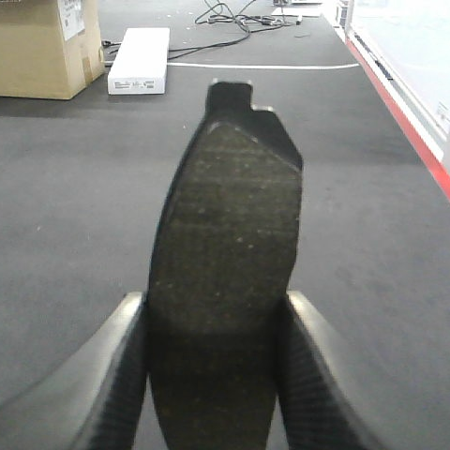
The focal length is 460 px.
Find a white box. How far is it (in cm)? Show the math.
Pixel: (139, 70)
Edges: (114, 61), (166, 61)
Size in pixels = 166 - 114 = 52 px
Physical size ≈ 13.6 cm
Distance = focal length * physical size / size in pixels = 460 * 13.6 / 52 = 120.3 cm
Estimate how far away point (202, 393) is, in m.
0.132
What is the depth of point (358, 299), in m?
0.531
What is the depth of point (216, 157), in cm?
11.2
